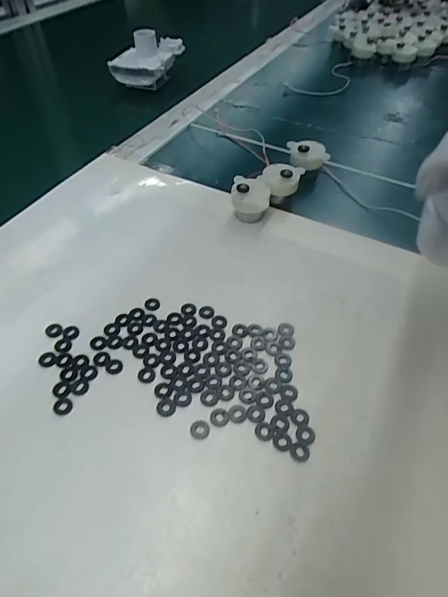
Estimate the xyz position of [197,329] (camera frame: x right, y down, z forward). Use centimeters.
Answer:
(-1.8, 2.1, 26.0)

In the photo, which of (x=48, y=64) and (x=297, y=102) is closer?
(x=297, y=102)

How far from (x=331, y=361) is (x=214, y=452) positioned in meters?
0.09

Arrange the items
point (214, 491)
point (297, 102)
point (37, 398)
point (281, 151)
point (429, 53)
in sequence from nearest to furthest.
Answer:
1. point (214, 491)
2. point (37, 398)
3. point (281, 151)
4. point (297, 102)
5. point (429, 53)

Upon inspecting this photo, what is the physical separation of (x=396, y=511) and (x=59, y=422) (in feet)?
0.60

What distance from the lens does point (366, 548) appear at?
18.0cm

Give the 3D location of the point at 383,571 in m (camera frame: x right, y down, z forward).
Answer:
(0.071, 0.123, 0.173)

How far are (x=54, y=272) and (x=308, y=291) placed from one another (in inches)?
7.68

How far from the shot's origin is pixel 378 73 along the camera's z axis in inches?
21.60

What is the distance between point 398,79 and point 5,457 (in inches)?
24.36

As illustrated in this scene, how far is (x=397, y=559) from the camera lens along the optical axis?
17.5 centimetres

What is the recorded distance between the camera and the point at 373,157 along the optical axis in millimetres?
399

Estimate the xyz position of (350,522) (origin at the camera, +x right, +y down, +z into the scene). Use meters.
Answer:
(0.061, 0.109, 0.187)

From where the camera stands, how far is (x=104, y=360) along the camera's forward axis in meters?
0.24

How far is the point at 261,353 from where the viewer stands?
250mm

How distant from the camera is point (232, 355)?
0.812 ft

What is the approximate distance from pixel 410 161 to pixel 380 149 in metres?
0.04

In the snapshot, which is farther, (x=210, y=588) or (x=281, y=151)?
(x=281, y=151)

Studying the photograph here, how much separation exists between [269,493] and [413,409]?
0.303 ft

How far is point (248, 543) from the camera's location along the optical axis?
0.18m

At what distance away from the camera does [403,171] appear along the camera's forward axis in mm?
380

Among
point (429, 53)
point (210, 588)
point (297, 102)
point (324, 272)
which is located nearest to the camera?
point (210, 588)

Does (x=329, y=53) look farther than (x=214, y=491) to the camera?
Yes
